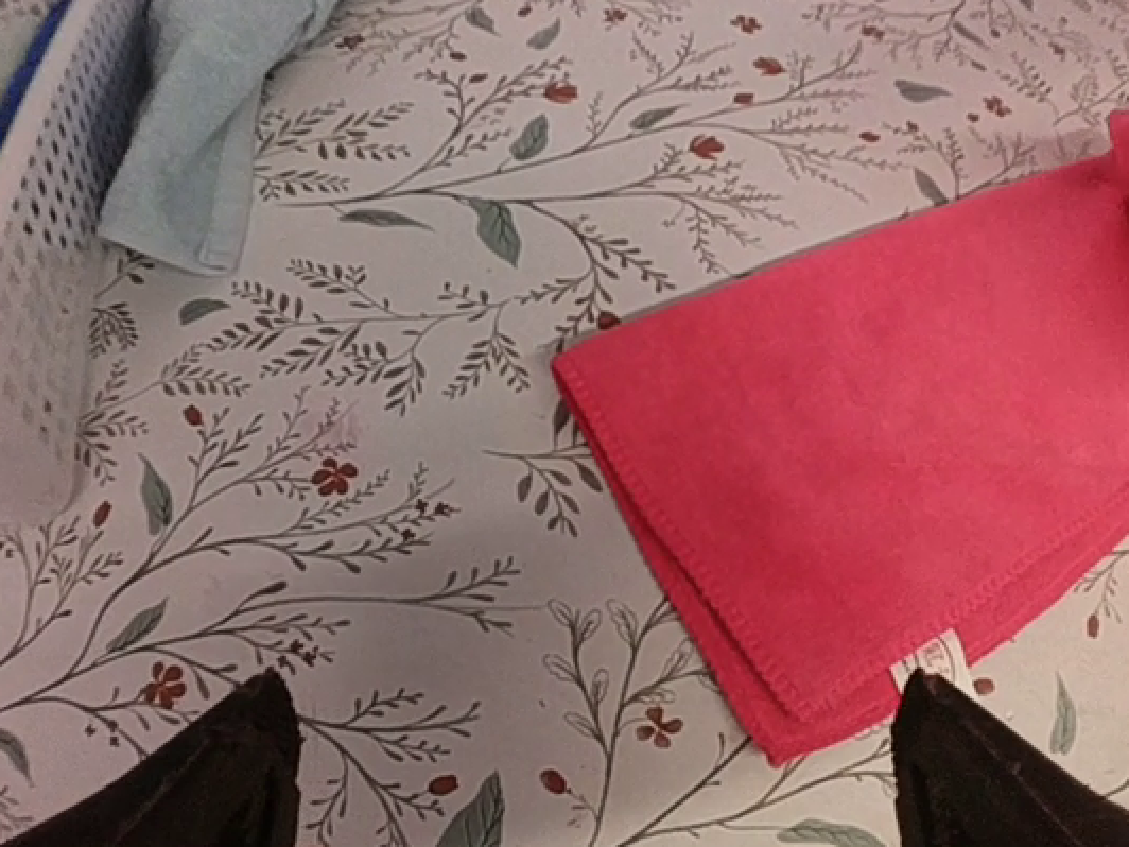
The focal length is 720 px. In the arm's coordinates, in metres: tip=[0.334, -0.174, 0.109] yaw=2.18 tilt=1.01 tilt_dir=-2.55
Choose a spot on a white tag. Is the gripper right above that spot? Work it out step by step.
White tag: pixel (943, 654)
Where the gripper would land: (588, 746)
Offset right in the image ≈ 0.108 m
Offset up in the image ≈ 0.020 m
Image right, in the arm's axes = (cos(yaw), sin(yaw)) = (cos(2.18), sin(2.18)) = (-0.572, 0.820)
Image up, in the arm's axes = (-sin(yaw), cos(yaw)) = (-0.820, -0.572)
Move = offset right * image right + offset up * image up = 0.108 * (-0.572, 0.820) + 0.020 * (-0.820, -0.572) = (-0.078, 0.077) m
Target = tip + move = (0.334, -0.174) + (-0.078, 0.077) = (0.256, -0.097) m
Distance to move = sqrt((-0.078)^2 + 0.077^2) = 0.110 m
Lined up (within 0.02 m)? 0.110 >= 0.02, so no
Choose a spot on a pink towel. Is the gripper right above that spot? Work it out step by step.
Pink towel: pixel (871, 448)
Where the gripper would land: (588, 746)
Offset right in the image ≈ 0.093 m
Offset up in the image ≈ 0.089 m
Image right, in the arm's axes = (cos(yaw), sin(yaw)) = (cos(2.18), sin(2.18)) = (-0.572, 0.820)
Image up, in the arm's axes = (-sin(yaw), cos(yaw)) = (-0.820, -0.572)
Move = offset right * image right + offset up * image up = 0.093 * (-0.572, 0.820) + 0.089 * (-0.820, -0.572) = (-0.126, 0.025) m
Target = tip + move = (0.334, -0.174) + (-0.126, 0.025) = (0.208, -0.149) m
Distance to move = sqrt((-0.126)^2 + 0.025^2) = 0.128 m
Lined up (within 0.02 m)? 0.128 >= 0.02, so no
